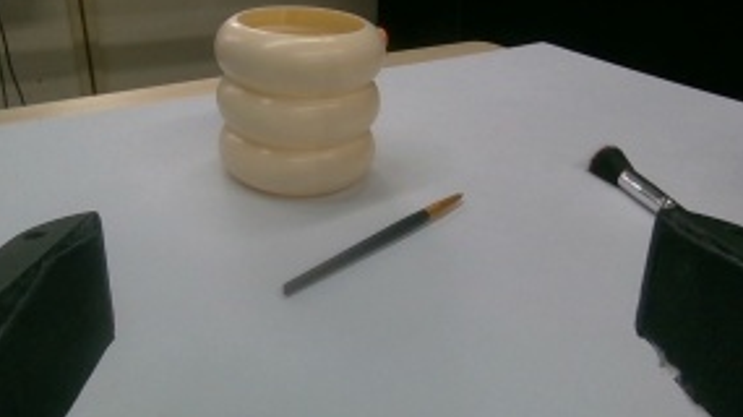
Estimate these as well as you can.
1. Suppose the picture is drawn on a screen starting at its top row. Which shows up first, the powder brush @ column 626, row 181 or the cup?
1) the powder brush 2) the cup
2
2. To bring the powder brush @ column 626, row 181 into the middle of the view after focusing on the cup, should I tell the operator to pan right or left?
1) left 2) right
2
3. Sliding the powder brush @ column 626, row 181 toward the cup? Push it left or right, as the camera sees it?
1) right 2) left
2
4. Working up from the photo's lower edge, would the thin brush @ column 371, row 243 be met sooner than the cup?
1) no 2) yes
2
